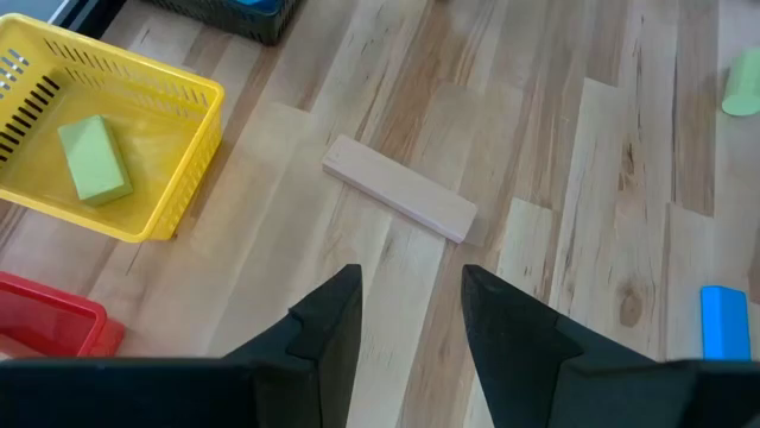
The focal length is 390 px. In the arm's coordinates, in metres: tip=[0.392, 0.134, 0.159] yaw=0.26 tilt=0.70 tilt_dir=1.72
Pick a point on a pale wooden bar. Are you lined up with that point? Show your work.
Pale wooden bar: at (401, 205)
Going straight down, the gripper lands at: (375, 327)
Error right in the picture ≈ 0.018 m
Error up in the picture ≈ 0.088 m
Picture right, in the arm's axes = (cos(yaw), sin(yaw)) = (cos(0.26), sin(0.26)) = (0.966, 0.257)
Picture up, in the arm's axes = (-sin(yaw), cos(yaw)) = (-0.257, 0.966)
Move = error right × picture right + error up × picture up = 0.018 × (0.966, 0.257) + 0.088 × (-0.257, 0.966) = (-0.005, 0.090) m
Goal = tip + move = (0.392, 0.134) + (-0.005, 0.090) = (0.387, 0.224) m
Distance to move = √((-0.005)² + 0.090²) = 0.090 m
Lined up (within 0.02 m)? 0.090 ≥ 0.02, so no
